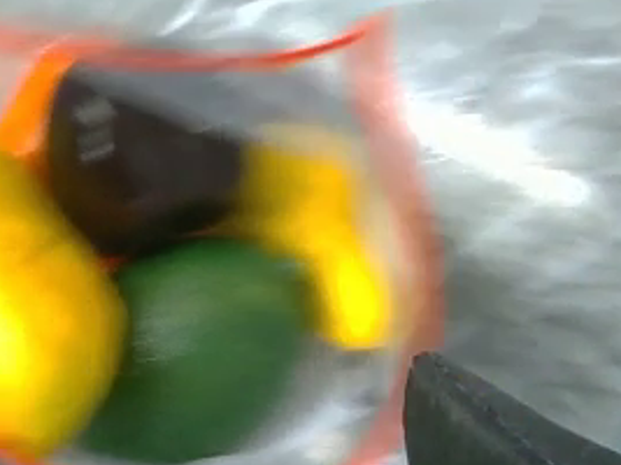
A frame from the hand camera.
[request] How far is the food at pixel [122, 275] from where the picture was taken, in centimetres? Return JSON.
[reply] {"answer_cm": 25.4}
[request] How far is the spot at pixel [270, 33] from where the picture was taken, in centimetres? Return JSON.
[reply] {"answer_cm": 43.3}
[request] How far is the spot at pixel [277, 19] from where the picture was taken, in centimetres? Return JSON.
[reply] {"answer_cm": 43.2}
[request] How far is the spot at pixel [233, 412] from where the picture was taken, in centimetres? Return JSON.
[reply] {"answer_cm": 25.1}
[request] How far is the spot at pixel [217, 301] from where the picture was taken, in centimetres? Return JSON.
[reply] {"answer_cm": 24.7}
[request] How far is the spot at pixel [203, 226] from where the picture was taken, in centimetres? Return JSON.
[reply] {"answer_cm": 26.2}
